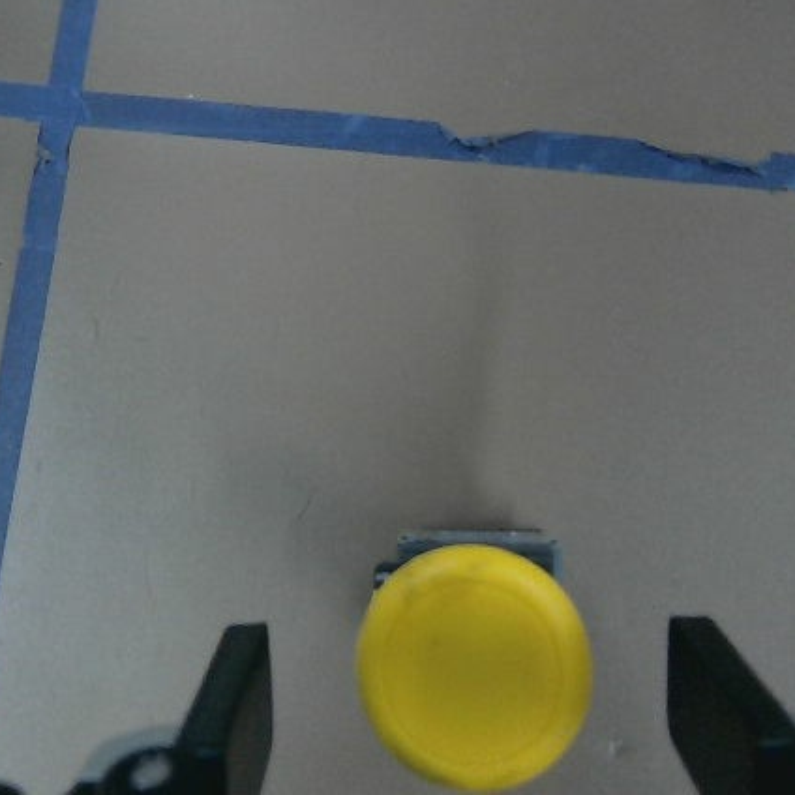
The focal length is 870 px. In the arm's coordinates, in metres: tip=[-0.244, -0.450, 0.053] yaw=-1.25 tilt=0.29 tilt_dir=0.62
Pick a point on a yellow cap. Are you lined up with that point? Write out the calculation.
Yellow cap: pixel (475, 674)
Going straight down, the gripper lands at: (465, 658)
Gap right in the picture ≈ 0.002 m
Gap up in the picture ≈ 0.003 m
Picture right, in the arm's axes = (cos(yaw), sin(yaw)) = (cos(-1.25), sin(-1.25)) = (0.315, -0.949)
Picture up, in the arm's axes = (-sin(yaw), cos(yaw)) = (0.949, 0.315)
Move = gap right × picture right + gap up × picture up = 0.002 × (0.315, -0.949) + 0.003 × (0.949, 0.315) = (0.003, -0.001) m
Target = tip + move = (-0.244, -0.450) + (0.003, -0.001) = (-0.241, -0.451) m
Distance to move = √(0.003² + (-0.001)²) = 0.003 m
Lined up (within 0.02 m)? 0.003 < 0.02, so yes
